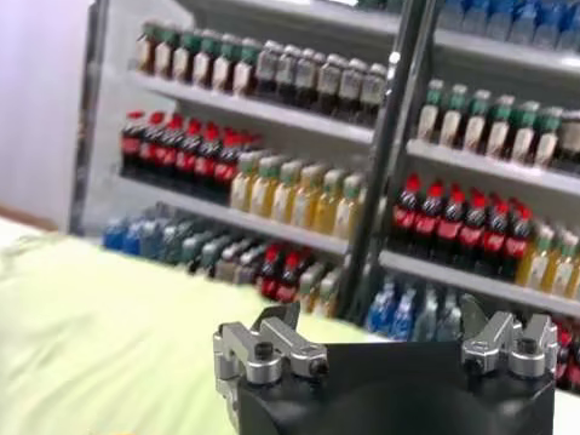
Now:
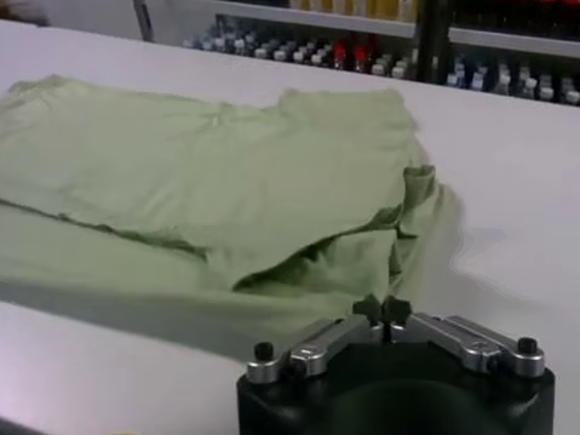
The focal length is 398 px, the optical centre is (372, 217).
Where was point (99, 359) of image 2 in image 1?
out of view
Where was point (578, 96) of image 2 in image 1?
hidden
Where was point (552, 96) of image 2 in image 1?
hidden
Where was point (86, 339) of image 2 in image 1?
out of view
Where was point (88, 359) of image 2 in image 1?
out of view
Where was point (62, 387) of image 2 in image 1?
out of view
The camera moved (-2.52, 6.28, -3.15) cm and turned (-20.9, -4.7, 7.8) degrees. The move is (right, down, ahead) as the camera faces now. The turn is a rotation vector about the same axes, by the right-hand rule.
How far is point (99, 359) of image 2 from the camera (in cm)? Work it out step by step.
In image 1: out of view, so can't triangulate
Depth by eye ≈ 26.0 cm
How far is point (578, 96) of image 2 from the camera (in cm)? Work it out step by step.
In image 1: hidden, so can't triangulate
Depth by eye ≈ 123.8 cm
